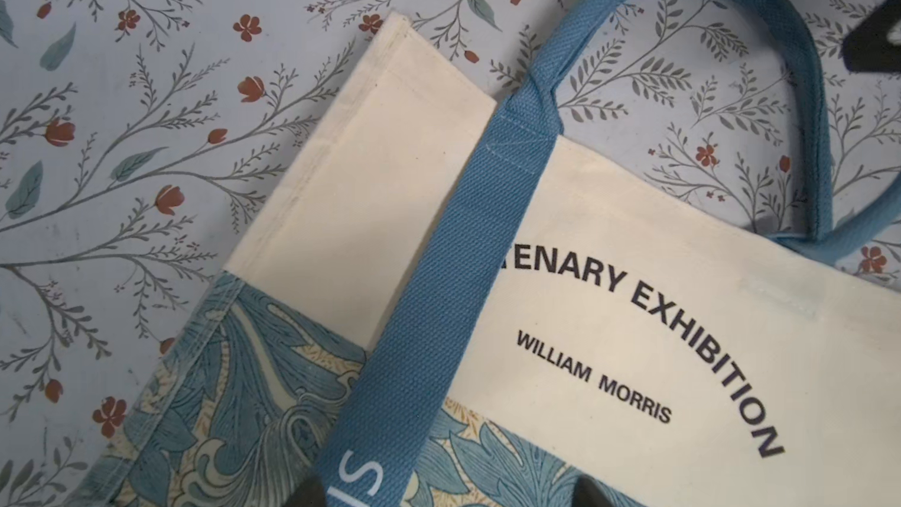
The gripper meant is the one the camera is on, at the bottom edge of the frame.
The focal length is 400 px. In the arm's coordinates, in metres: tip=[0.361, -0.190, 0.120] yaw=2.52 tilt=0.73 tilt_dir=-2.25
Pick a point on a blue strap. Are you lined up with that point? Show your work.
Blue strap: at (377, 439)
Where the gripper would land if it went straight down: (436, 445)
Error right in the picture ≈ -0.025 m
Error up in the picture ≈ 0.004 m
Picture right, in the arm's axes = (cos(yaw), sin(yaw)) = (cos(2.52), sin(2.52)) = (-0.813, 0.582)
Picture up, in the arm's axes = (-sin(yaw), cos(yaw)) = (-0.582, -0.813)
Move = error right · picture right + error up · picture up = -0.025 · (-0.813, 0.582) + 0.004 · (-0.582, -0.813) = (0.018, -0.018) m
Target = tip + move = (0.361, -0.190) + (0.018, -0.018) = (0.379, -0.208) m
Length of the move = √(0.018² + (-0.018)²) = 0.025 m
Lined up (within 0.02 m)? 0.025 ≥ 0.02, so no
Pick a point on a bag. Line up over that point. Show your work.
Bag: at (637, 345)
Where the gripper would land if it went straight down: (436, 445)
Error right in the picture ≈ 0.097 m
Error up in the picture ≈ 0.041 m
Picture right, in the arm's axes = (cos(yaw), sin(yaw)) = (cos(2.52), sin(2.52)) = (-0.813, 0.582)
Picture up, in the arm's axes = (-sin(yaw), cos(yaw)) = (-0.582, -0.813)
Move = error right · picture right + error up · picture up = 0.097 · (-0.813, 0.582) + 0.041 · (-0.582, -0.813) = (-0.103, 0.023) m
Target = tip + move = (0.361, -0.190) + (-0.103, 0.023) = (0.258, -0.167) m
Length of the move = √((-0.103)² + 0.023²) = 0.106 m
Lined up before moving (within 0.02 m)? 0.106 ≥ 0.02, so no
